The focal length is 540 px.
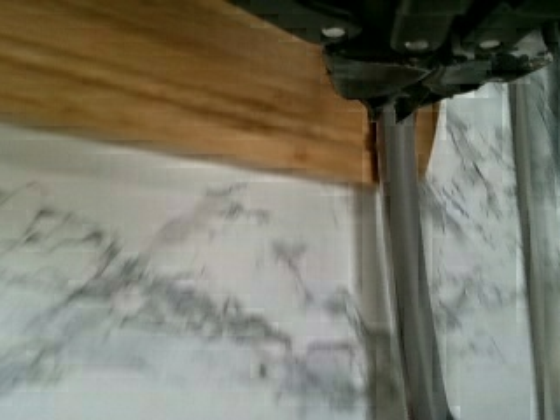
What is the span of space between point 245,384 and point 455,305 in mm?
139

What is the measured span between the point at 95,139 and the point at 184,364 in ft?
0.30

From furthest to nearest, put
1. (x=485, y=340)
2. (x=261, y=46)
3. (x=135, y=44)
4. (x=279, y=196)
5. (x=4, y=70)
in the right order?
(x=485, y=340)
(x=279, y=196)
(x=261, y=46)
(x=135, y=44)
(x=4, y=70)

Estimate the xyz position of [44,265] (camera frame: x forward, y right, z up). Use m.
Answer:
(0.191, -0.082, -0.019)

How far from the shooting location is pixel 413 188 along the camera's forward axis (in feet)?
0.79

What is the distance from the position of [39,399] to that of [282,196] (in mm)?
124

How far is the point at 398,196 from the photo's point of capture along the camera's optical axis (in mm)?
238

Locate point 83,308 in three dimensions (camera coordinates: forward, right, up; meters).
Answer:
(0.196, -0.070, -0.035)

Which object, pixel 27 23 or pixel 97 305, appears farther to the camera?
pixel 97 305

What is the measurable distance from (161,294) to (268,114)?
8.4 centimetres

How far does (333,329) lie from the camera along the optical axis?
0.26 meters

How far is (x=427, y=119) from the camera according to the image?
0.27 metres

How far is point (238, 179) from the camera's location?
0.770 ft

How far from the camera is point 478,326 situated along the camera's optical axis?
31.5 cm

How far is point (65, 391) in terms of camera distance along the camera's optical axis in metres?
0.19

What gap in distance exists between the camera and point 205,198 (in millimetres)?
225

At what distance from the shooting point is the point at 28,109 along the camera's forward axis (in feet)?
0.58

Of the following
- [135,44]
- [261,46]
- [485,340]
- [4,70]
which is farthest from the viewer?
[485,340]

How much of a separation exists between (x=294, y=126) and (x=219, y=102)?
0.04 m

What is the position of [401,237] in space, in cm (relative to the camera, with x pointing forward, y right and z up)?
(23.7, 5.4, -1.2)

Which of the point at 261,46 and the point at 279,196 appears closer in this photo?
the point at 261,46

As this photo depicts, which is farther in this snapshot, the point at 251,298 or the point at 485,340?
the point at 485,340
